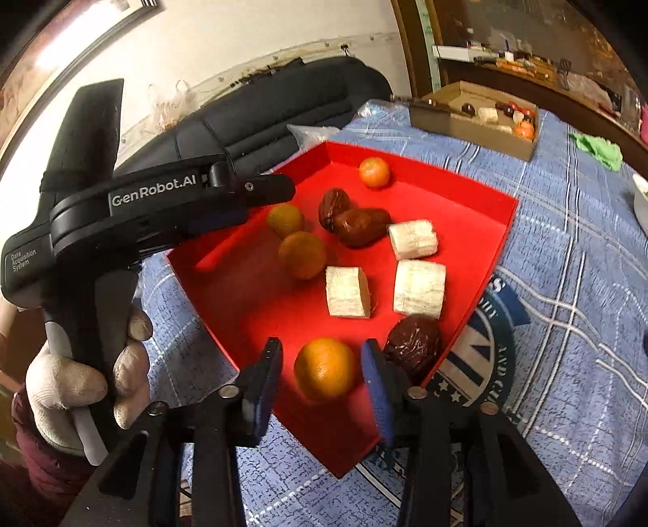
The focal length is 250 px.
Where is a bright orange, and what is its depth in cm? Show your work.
Pixel: (324, 369)
Opposite edges: (294, 377), (355, 361)
Apparent size = sqrt((355 - 294)^2 + (377 - 361)^2) = 63 px
True size ≈ 3.1 cm
Distance = focal length * true size / apparent size = 250 * 3.1 / 63 = 12.3 cm
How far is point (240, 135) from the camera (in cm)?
89.6
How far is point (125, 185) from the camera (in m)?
0.067
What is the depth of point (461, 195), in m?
0.197
